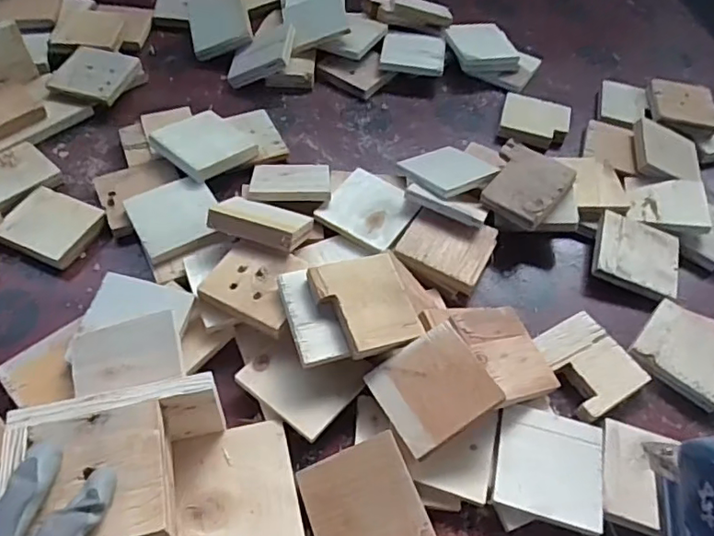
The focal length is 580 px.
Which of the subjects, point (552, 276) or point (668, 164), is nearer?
point (552, 276)

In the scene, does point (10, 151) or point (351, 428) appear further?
point (10, 151)

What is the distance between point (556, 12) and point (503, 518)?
807 millimetres

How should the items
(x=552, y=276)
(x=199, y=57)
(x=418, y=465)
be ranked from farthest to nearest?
(x=199, y=57), (x=552, y=276), (x=418, y=465)

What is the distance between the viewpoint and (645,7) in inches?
38.63

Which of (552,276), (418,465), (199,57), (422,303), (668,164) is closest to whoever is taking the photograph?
(418,465)

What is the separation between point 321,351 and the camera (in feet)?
1.63

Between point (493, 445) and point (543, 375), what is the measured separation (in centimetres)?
8.5

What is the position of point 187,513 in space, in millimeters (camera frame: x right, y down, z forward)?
(-131, 190, 445)

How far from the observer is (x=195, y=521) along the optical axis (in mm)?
442

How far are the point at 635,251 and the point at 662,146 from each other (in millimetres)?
178

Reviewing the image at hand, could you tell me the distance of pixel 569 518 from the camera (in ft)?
1.51

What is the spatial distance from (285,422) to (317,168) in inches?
12.39

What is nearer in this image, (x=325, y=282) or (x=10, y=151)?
(x=325, y=282)

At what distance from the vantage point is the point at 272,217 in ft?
1.91

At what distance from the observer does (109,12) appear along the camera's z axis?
2.718ft

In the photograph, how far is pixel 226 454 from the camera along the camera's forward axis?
0.48 metres

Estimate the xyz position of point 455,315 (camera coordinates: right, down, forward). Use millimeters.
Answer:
(92, 44, 533)

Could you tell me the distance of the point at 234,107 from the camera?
0.76 meters

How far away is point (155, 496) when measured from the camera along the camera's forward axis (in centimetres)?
37.8

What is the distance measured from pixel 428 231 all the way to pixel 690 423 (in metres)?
0.31

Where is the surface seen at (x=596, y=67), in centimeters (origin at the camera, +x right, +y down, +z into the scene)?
(35.9, -29.9, 86.2)
